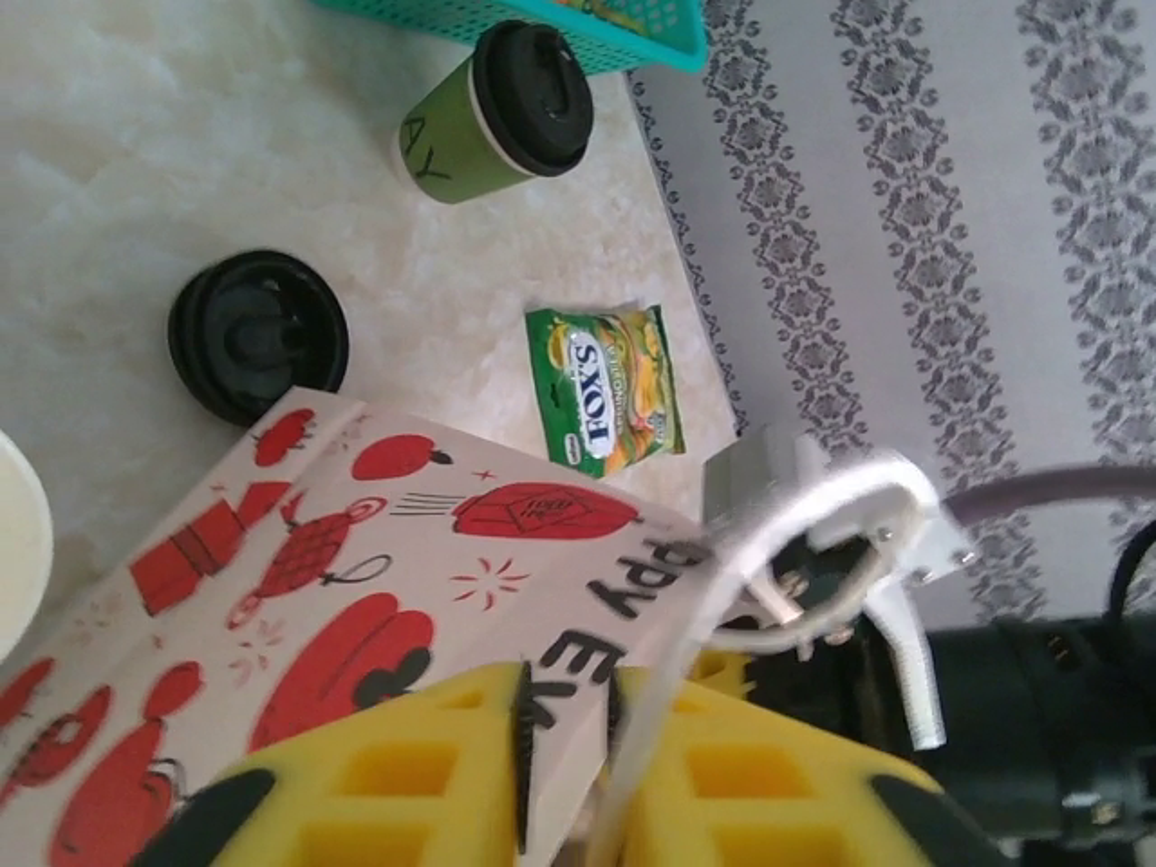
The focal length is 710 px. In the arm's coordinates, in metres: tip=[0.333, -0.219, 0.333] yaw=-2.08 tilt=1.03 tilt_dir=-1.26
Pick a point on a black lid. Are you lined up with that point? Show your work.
Black lid: pixel (259, 329)
Going straight down, the gripper lands at: (13, 622)
Offset right in the image ~ 0.078 m
Offset up in the image ~ 0.147 m
Image right, in the arm's axes = (cos(yaw), sin(yaw)) = (cos(-2.08), sin(-2.08)) = (-0.487, -0.873)
Image up, in the arm's axes = (-sin(yaw), cos(yaw)) = (0.873, -0.487)
Move = offset right * image right + offset up * image up = 0.078 * (-0.487, -0.873) + 0.147 * (0.873, -0.487) = (0.090, -0.140) m
Target = tip + move = (0.333, -0.219) + (0.090, -0.140) = (0.423, -0.359) m
Length of the move = sqrt(0.090**2 + (-0.140)**2) = 0.166 m
Lined up (within 0.02 m)? 0.166 >= 0.02, so no
